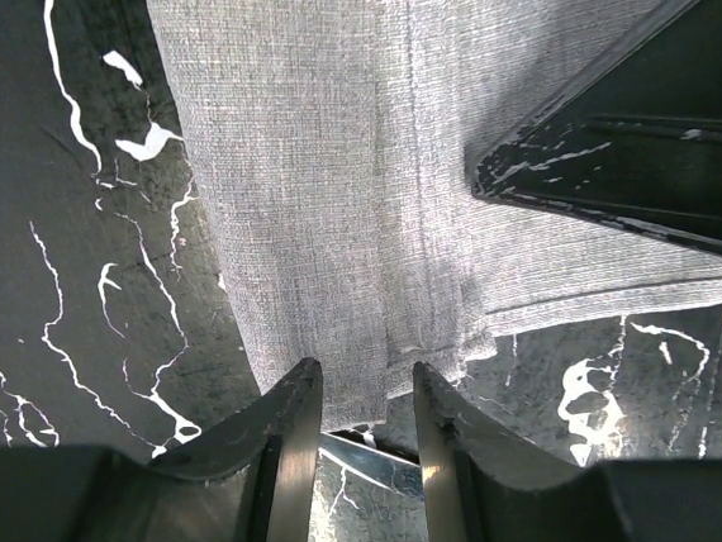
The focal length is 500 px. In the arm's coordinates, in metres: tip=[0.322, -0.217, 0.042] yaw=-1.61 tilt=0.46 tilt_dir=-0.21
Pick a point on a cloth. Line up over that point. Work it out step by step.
Cloth: at (333, 114)
Where the gripper would land: (366, 342)
Gap right in the image ≈ -0.010 m
Gap up in the image ≈ 0.072 m
Image right, in the arm's axes = (cos(yaw), sin(yaw)) = (cos(-1.61), sin(-1.61)) = (-0.039, -0.999)
Image up, in the arm's axes = (-sin(yaw), cos(yaw)) = (0.999, -0.039)
Move = gap right × image right + gap up × image up = -0.010 × (-0.039, -0.999) + 0.072 × (0.999, -0.039) = (0.072, 0.007) m
Goal = tip + move = (0.322, -0.217) + (0.072, 0.007) = (0.394, -0.210) m
Length of the move = √(0.072² + 0.007²) = 0.072 m
Lined up already (within 0.02 m)? 0.072 ≥ 0.02, so no
